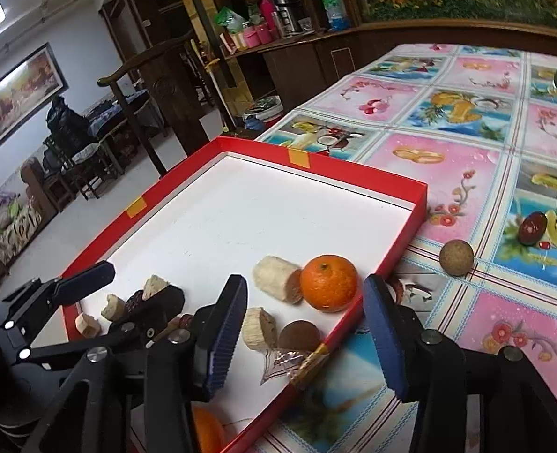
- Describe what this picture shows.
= Black gripper fingers reach over a red-edged white box holding small round and chunky food items, on a table with a colourful fruit-print cover, with chairs in the background.
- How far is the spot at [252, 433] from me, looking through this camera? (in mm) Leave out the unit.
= 113
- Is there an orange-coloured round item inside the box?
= Yes, there is a round orange item in the box.
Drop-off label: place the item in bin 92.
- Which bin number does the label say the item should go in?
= The item should go in bin 92.
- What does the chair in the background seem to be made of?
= Dark wood
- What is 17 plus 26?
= 43
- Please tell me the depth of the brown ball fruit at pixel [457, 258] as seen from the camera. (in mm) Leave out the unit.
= 141
